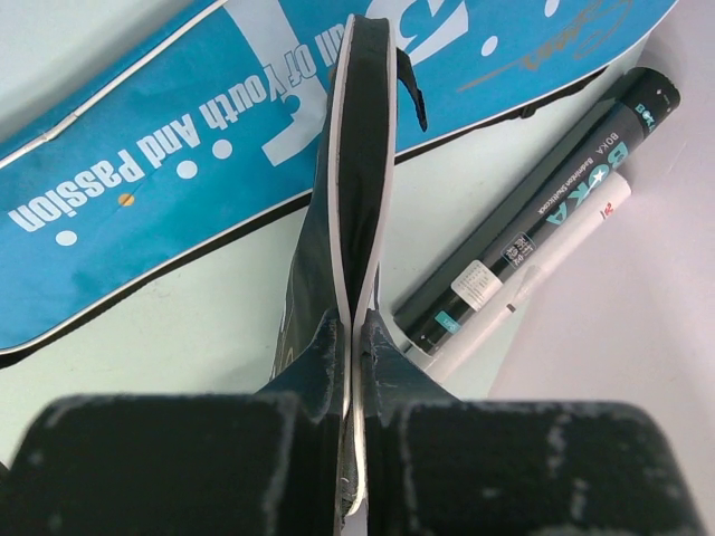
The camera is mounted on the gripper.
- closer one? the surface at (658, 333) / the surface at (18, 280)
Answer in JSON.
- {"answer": "surface at (18, 280)"}
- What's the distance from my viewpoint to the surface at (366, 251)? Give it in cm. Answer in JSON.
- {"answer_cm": 14.2}
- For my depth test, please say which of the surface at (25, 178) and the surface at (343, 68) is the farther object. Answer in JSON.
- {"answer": "surface at (25, 178)"}
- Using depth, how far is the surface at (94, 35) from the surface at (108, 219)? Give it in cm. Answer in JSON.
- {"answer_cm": 9.7}
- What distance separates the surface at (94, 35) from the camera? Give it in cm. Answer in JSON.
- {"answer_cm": 22.3}
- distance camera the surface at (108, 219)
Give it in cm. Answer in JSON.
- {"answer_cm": 25.4}
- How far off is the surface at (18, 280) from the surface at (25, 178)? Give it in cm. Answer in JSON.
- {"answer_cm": 6.5}
